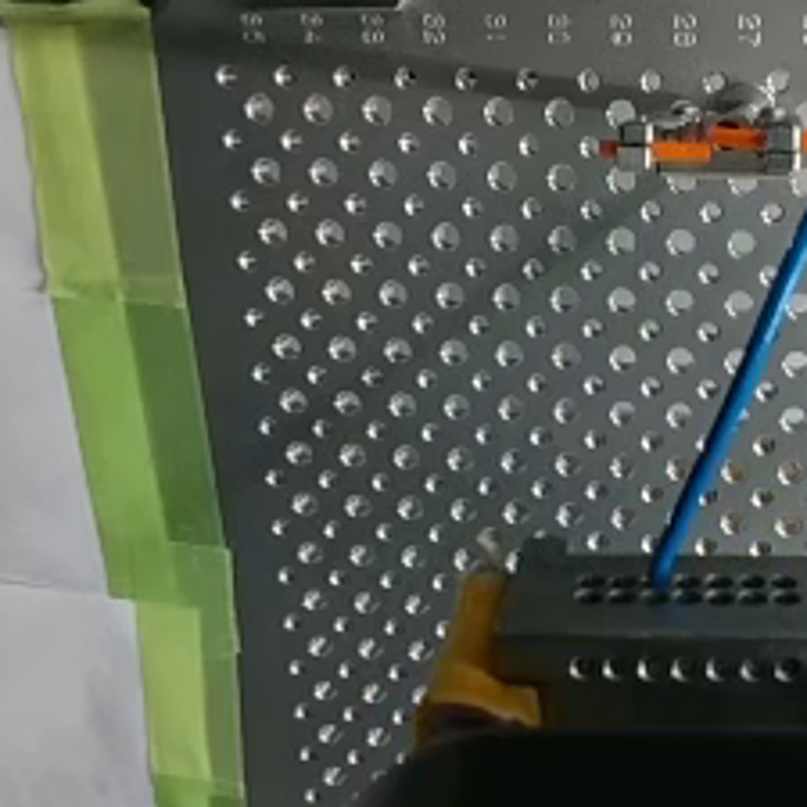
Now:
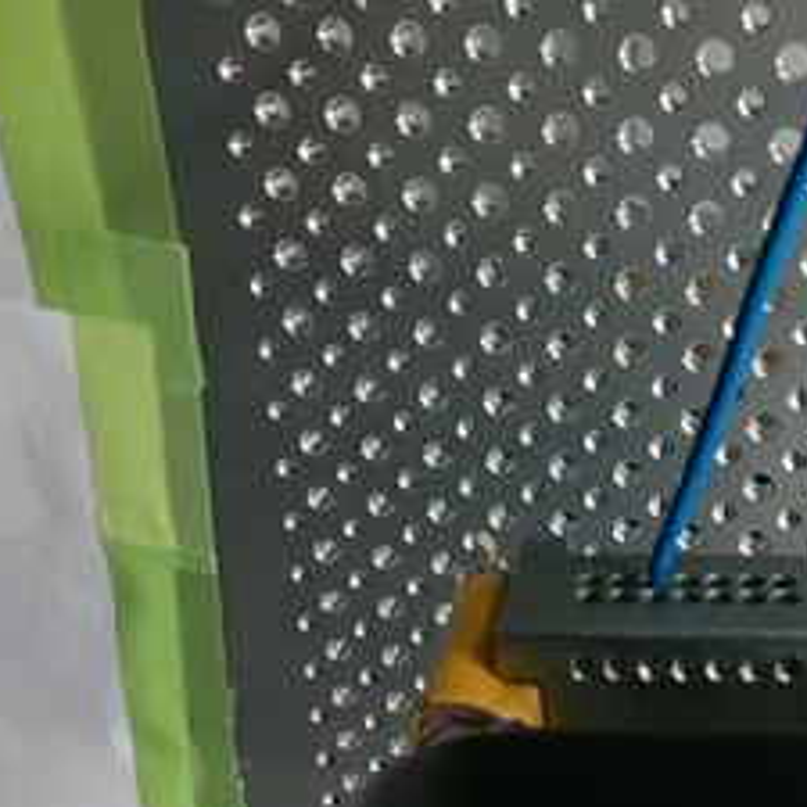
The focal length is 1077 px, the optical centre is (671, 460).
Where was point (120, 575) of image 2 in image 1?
[162, 802]
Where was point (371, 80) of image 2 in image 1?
[374, 430]
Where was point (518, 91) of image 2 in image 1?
[483, 435]
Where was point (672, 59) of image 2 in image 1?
[594, 412]
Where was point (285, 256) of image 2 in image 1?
[306, 552]
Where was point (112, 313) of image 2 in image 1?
[169, 598]
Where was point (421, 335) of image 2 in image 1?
[412, 606]
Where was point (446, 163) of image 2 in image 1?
[430, 484]
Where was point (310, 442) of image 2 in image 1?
[323, 690]
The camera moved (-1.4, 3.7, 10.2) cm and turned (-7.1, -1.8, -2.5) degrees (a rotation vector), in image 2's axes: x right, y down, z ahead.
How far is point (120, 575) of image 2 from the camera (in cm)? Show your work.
Same point in image 1: (162, 802)
Lens distortion: small
Without the rotation = (162, 802) rotated by (7.1, 1.8, 2.5) degrees = (206, 636)
Disparity in x = 206 - 120 = 86 px
Pixels from centre = 206 - 671 = -465 px
Depth = (focal length · move right - pixels from centre · move ahead) / disparity = (1077 · (-1.4) - (-465) · 10.2) / 86 = (-1507.8 - (-4743)) / 86 = 3235.2 / 86 = 37.6 cm
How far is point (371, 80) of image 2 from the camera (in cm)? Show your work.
Same point in image 1: (374, 430)
Lens distortion: small
Without the rotation = (374, 430) rotated by (7.1, 1.8, 2.5) degrees = (411, 284)
Disparity in y = 284 - 80 = 204 px
Pixels from centre = 284 - 460 = -176 px
Depth = (focal length · move down - pixels from centre · move ahead) / disparity = (1077 · 3.7 - (-176) · 10.2) / 204 = (3984.9 - (-1795.2)) / 204 = 5780.1 / 204 = 28.3 cm
